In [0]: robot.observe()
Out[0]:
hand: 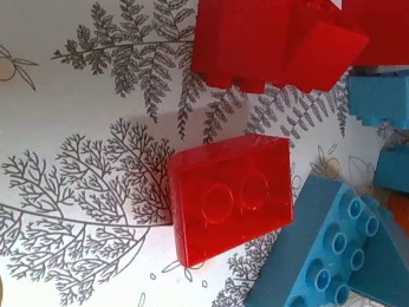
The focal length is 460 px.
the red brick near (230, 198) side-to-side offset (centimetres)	0.2 to the right
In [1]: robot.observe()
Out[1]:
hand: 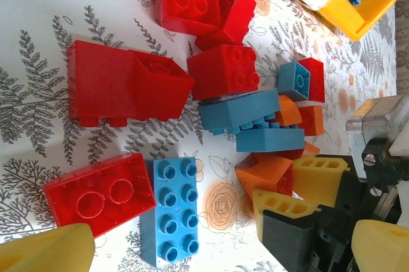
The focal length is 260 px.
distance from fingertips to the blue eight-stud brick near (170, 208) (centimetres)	7.2
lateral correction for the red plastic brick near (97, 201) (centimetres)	6.1 to the left
